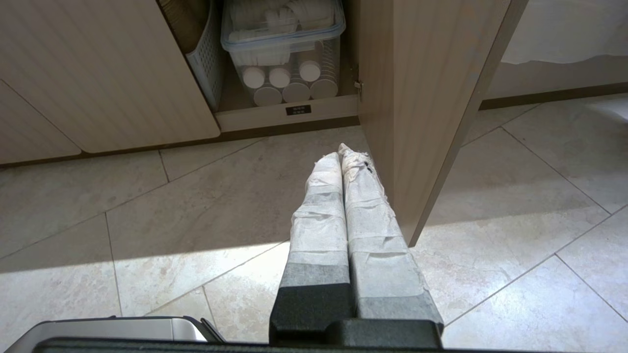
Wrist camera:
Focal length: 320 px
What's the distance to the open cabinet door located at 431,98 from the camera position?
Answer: I'd say 39.8 centimetres.
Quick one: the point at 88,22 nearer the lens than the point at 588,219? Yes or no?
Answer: Yes
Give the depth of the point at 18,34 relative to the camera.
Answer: The point at 18,34 sits about 62.0 centimetres away.
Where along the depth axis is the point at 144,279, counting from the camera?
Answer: The point at 144,279 sits about 75.0 centimetres away.
